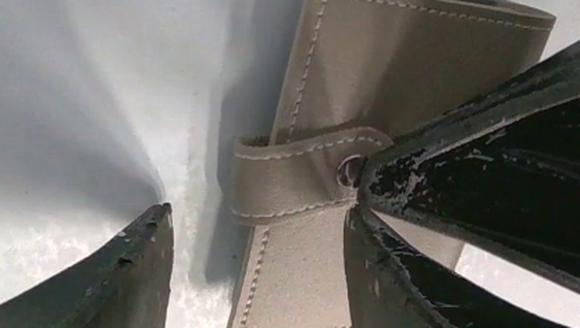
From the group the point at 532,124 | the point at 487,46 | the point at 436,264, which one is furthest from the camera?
the point at 487,46

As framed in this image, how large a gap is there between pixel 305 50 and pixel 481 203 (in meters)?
0.054

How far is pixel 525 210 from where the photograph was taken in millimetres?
137

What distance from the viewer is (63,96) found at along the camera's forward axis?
12.2 cm

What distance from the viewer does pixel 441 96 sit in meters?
0.158

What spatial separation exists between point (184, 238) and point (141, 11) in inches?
2.52

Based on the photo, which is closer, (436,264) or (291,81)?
(436,264)

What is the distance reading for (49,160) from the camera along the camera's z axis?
128mm

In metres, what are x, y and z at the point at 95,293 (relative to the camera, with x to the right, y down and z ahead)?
(-0.029, 0.019, 0.089)

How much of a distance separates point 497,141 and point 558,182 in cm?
1.6

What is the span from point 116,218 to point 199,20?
53 millimetres

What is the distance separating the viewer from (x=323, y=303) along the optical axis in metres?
0.191

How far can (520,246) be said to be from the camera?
14.0 cm

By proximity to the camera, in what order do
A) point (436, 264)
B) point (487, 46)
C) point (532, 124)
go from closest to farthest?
1. point (436, 264)
2. point (532, 124)
3. point (487, 46)

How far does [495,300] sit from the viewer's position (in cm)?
8.8

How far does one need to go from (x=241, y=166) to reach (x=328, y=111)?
0.085 ft

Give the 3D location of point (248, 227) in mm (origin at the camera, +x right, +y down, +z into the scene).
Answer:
(-12, 18, 169)

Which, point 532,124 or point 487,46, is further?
point 487,46

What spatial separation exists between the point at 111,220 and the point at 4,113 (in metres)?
0.039

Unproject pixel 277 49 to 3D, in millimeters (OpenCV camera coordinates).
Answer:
(-3, -27, 142)

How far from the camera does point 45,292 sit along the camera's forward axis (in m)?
0.090

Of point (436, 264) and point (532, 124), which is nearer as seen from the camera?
point (436, 264)

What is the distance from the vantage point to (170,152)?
0.143m
